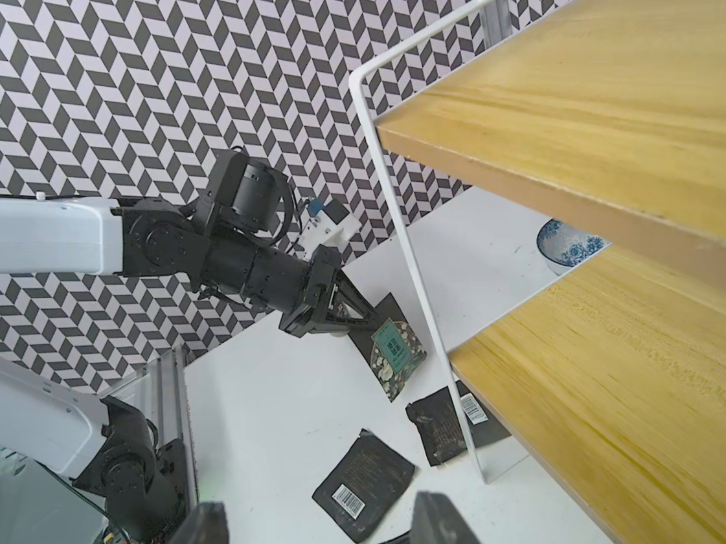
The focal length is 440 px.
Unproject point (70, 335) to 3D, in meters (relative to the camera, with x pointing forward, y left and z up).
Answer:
(0.623, 0.468, -0.096)

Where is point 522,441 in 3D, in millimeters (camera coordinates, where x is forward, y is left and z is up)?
(264, -85, -88)

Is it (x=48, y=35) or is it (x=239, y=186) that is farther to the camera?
(x=48, y=35)

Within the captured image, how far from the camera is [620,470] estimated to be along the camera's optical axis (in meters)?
0.236

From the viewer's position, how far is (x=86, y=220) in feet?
1.084

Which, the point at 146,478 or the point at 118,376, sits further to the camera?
the point at 118,376

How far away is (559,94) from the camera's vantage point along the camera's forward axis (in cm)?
17.1

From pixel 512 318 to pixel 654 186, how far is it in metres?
0.210

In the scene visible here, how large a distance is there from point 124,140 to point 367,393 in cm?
46.0

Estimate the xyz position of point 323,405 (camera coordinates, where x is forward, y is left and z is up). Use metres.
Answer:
(0.531, 0.052, -0.152)

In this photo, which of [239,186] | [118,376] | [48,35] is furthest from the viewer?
[118,376]

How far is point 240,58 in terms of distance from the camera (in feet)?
1.946

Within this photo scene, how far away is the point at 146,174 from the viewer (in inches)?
23.42

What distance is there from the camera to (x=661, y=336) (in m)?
0.282

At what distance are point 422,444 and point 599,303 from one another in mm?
228

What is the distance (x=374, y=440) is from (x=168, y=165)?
1.485ft

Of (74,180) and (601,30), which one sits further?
(74,180)

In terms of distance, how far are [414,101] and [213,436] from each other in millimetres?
480

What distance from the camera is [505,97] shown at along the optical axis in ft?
0.612

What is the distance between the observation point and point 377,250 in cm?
74.7

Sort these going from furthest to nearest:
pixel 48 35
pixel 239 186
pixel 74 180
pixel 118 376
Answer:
pixel 118 376, pixel 74 180, pixel 48 35, pixel 239 186

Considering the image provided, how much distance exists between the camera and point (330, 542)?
1.355 ft

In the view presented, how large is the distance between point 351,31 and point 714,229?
649 millimetres
